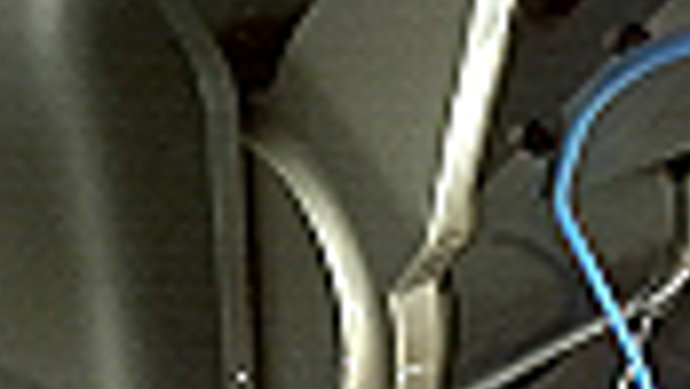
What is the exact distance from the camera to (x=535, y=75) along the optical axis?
164 mm

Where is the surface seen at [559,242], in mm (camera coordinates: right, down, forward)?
(68, 15, 223)

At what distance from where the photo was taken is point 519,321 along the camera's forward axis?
0.23m

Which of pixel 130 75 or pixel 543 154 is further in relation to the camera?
pixel 130 75

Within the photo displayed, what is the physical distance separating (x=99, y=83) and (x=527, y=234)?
0.14 meters

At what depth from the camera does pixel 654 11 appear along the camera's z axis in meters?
0.15

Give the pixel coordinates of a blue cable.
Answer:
[582, 250]

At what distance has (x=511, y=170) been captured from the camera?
0.578 feet

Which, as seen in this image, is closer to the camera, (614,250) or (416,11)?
(416,11)

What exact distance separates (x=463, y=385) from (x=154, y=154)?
11.9 centimetres

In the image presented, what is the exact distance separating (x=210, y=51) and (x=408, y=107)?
0.06 meters

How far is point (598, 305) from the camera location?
0.823ft

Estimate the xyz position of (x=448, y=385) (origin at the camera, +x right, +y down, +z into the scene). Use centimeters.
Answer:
(3.2, 5.8, 21.3)

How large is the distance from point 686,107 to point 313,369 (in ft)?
0.43

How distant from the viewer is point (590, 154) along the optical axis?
0.19 meters

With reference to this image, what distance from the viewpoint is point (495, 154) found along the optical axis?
17.3 centimetres

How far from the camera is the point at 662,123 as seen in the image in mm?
198

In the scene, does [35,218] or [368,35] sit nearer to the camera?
[368,35]
